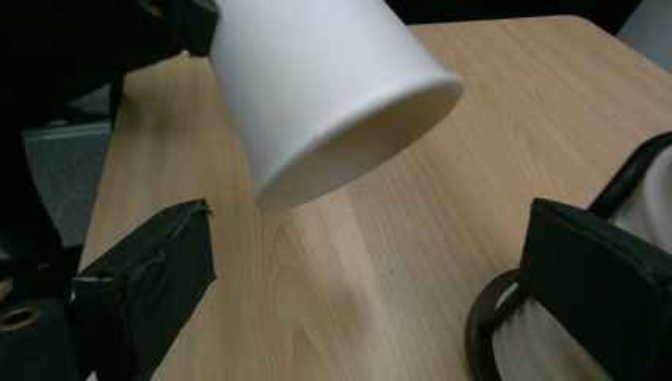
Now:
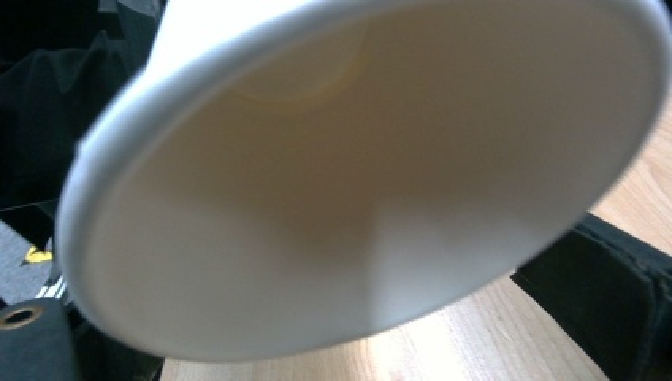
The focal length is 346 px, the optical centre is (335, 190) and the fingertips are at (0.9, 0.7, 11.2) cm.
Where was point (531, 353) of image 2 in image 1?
[412, 300]
